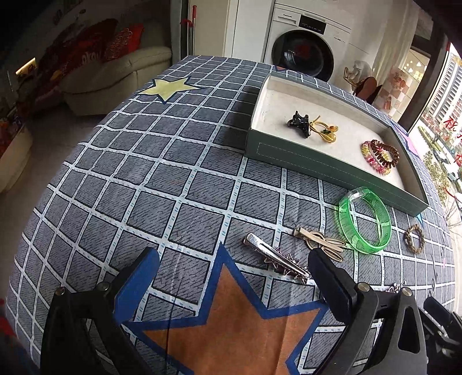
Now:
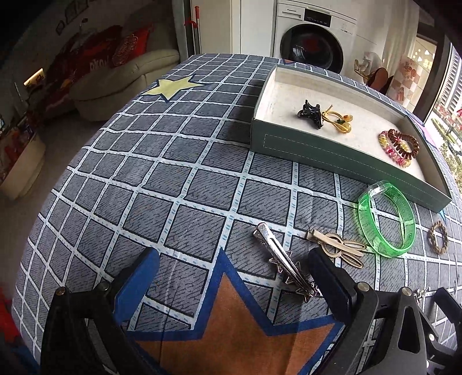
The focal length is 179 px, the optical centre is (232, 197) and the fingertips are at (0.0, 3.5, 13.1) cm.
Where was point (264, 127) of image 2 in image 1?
[259, 136]
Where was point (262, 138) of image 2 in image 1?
[256, 146]
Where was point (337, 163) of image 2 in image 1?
[321, 171]
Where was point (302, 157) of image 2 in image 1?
[291, 164]
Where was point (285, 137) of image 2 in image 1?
[277, 146]
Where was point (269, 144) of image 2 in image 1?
[262, 151]
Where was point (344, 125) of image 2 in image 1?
[329, 135]
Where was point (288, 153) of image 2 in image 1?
[278, 160]
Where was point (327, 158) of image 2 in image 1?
[313, 166]
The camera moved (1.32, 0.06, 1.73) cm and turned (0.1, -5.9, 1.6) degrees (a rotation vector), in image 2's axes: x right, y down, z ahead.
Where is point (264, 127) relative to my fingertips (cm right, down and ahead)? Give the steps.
Same point in image 1: (259, 136)
Lens distortion: too large to triangulate
Estimated depth ≈ 13.6 cm
Right of the camera ≈ 2.6 cm
Down from the camera ≈ -5.7 cm
Offset = (right, down, depth) − fingertips = (2.6, -5.7, 13.6) − (0.0, 3.5, 13.1) = (2.6, -9.2, 0.5) cm
Between the fingers? no
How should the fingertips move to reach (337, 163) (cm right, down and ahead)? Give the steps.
Same point in image 1: (321, 171)
Lens distortion: too large to triangulate
Estimated depth ≈ 14.1 cm
Right of the camera ≈ 9.5 cm
Down from the camera ≈ -3.0 cm
Offset = (right, down, depth) − fingertips = (9.5, -3.0, 14.1) − (0.0, 3.5, 13.1) = (9.5, -6.5, 1.0) cm
Between the fingers? no
